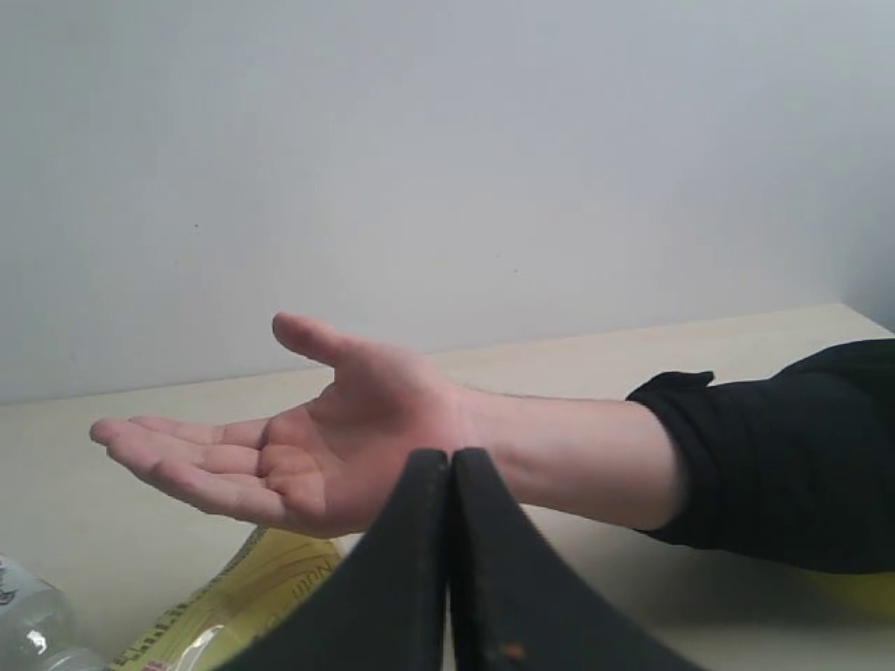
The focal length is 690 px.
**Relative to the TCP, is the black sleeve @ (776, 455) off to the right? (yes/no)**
yes

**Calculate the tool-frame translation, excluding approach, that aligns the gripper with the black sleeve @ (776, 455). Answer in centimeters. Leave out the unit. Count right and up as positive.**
(14.6, -9.3)

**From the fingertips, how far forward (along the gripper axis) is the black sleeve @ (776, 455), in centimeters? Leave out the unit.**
16.1

